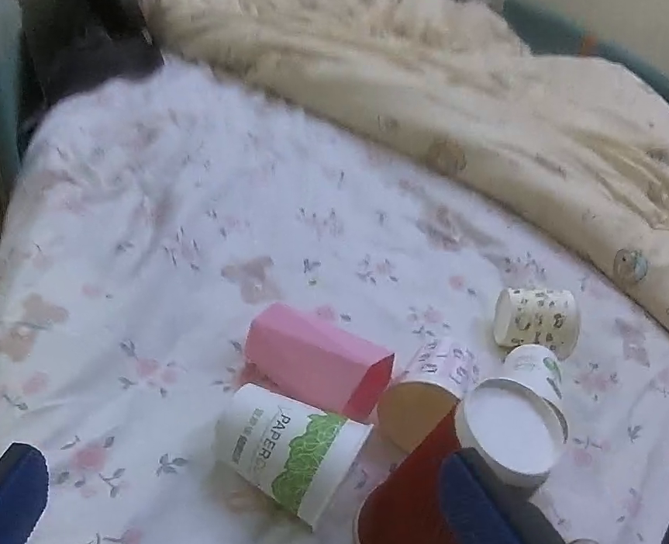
Measured from the camera, the farther of the red ribbed paper cup at <417, 500> and the pink box at <316, 364> is the pink box.
The pink box at <316, 364> and the red ribbed paper cup at <417, 500> are 12 cm apart.
From the viewpoint of this photo, pixel <315, 381> is 30 cm away.
From the cream duvet at <587, 150> to the patterned cup at <536, 317> it is 47 cm.
The estimated depth of the patterned cup at <536, 317> from the camera is 41 cm.
